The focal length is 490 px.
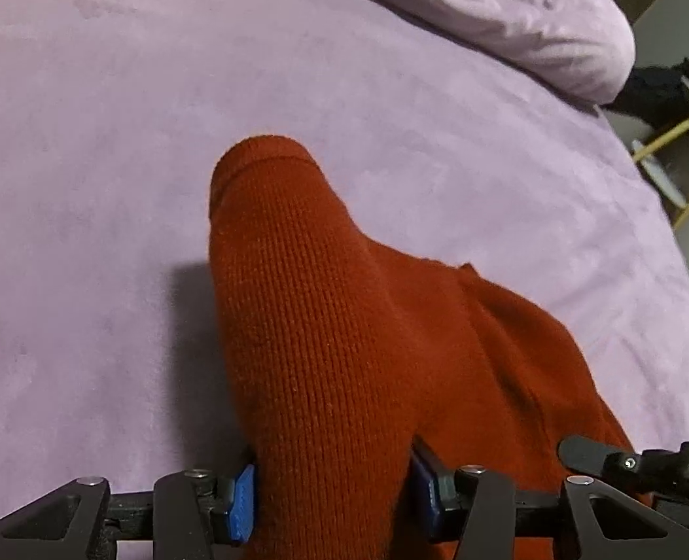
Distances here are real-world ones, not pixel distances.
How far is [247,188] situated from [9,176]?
0.158m

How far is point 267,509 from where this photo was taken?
0.112 m

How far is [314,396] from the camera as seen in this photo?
0.121 meters

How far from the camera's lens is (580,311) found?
382 millimetres

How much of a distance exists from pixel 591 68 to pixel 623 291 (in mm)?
489

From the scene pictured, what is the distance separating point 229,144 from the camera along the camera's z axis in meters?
0.305

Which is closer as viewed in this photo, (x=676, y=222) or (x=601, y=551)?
(x=601, y=551)

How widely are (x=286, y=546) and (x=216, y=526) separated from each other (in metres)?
0.024

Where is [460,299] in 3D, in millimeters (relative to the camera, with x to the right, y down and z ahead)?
(63, 10, 261)

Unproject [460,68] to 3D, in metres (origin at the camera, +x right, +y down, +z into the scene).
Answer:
(0.151, -0.279, 0.590)

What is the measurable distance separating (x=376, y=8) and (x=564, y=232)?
39.9 cm

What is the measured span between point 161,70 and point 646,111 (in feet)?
7.617

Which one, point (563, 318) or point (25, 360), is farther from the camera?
point (563, 318)

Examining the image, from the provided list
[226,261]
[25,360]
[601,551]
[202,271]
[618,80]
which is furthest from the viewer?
[618,80]

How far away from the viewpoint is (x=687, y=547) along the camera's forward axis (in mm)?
58

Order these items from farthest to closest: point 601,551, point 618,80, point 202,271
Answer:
point 618,80 → point 202,271 → point 601,551

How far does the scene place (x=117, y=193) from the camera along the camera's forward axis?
0.242 meters

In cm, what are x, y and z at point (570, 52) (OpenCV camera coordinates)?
(37.5, -39.1, 69.9)

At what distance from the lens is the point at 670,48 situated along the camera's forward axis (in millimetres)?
2116

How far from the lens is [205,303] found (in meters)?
0.229

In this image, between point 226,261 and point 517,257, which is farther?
point 517,257

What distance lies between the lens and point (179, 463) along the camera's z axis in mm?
179
